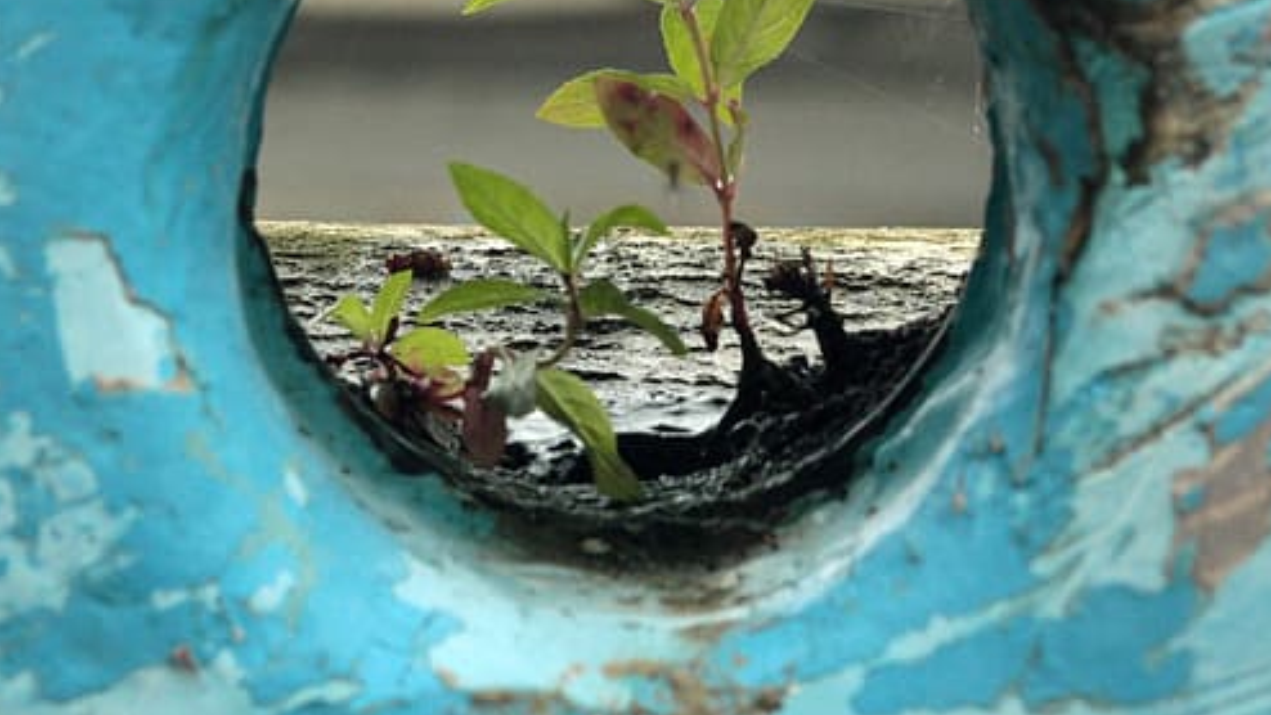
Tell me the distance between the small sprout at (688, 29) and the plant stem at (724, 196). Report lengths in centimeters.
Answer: 2.5
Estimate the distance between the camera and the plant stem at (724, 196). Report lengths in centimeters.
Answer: 46.4
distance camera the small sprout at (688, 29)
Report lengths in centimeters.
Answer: 45.2
